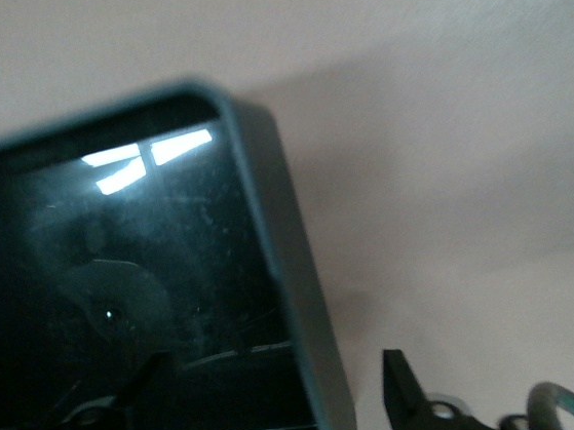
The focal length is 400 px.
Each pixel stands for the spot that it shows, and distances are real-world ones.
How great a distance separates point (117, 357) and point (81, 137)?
14.5cm

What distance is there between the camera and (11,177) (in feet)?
0.809

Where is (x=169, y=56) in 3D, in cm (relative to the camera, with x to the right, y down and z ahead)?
(-6.4, -8.7, 21.9)

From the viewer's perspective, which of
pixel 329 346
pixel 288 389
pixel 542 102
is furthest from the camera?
pixel 288 389

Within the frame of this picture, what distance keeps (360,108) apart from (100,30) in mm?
150

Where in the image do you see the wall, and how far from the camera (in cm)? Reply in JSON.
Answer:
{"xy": [394, 276], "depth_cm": 23.5}

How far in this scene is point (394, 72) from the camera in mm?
203

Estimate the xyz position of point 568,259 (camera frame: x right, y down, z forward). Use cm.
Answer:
(15.8, 2.5, 21.5)

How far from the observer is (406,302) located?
23.9cm

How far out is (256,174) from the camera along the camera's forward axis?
0.152 m

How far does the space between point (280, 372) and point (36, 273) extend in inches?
6.68

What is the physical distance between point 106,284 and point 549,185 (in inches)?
10.51

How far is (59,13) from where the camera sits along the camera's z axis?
0.223 metres

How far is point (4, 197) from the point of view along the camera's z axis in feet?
0.823

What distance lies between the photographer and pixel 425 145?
211mm

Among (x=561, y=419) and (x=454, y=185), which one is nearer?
(x=454, y=185)

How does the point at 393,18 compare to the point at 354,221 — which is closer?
the point at 393,18

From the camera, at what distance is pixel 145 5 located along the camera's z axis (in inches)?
8.42
